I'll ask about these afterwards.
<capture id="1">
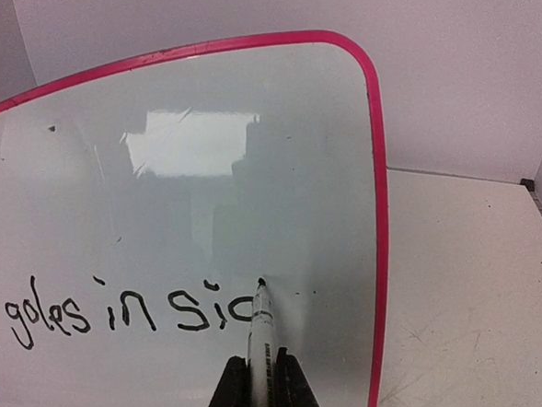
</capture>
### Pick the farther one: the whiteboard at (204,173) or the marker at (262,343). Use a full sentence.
From the camera's viewpoint, the farther of the whiteboard at (204,173) and the marker at (262,343) is the whiteboard.

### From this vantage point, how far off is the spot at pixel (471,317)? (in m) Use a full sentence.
Looking through the camera, the spot at pixel (471,317) is about 0.284 metres away.

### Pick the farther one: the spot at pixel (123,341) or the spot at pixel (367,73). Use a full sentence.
Of the spot at pixel (123,341) and the spot at pixel (367,73), the camera is farther from the spot at pixel (123,341).

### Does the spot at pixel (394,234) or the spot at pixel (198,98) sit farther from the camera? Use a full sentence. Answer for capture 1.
Comparing the spot at pixel (198,98) and the spot at pixel (394,234), the more distant object is the spot at pixel (394,234).

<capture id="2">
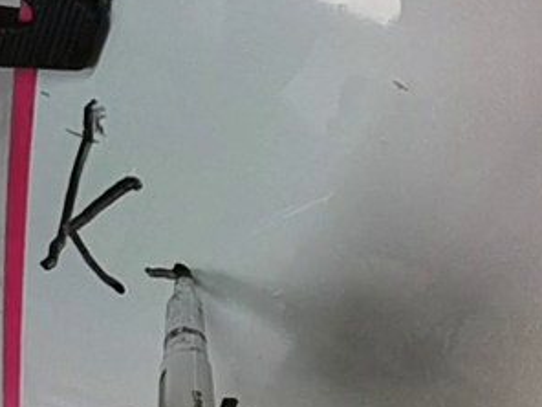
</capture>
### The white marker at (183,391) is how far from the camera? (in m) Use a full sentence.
The estimated depth of the white marker at (183,391) from the camera is 0.105 metres.

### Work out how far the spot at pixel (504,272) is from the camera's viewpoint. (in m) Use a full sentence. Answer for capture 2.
The distance from the camera to the spot at pixel (504,272) is 0.125 metres.

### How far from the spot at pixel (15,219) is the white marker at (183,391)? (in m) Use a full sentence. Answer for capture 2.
The distance of the white marker at (183,391) from the spot at pixel (15,219) is about 0.075 metres.

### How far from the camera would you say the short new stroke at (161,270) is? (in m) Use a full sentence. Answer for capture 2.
The short new stroke at (161,270) lies at roughly 0.147 metres from the camera.

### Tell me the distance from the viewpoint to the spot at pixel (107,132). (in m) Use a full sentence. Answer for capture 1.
The spot at pixel (107,132) lies at roughly 0.136 metres from the camera.

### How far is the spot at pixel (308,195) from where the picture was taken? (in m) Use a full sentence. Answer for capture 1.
The spot at pixel (308,195) is at a depth of 0.143 metres.

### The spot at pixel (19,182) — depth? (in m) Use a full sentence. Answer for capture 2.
The camera is separated from the spot at pixel (19,182) by 0.148 metres.

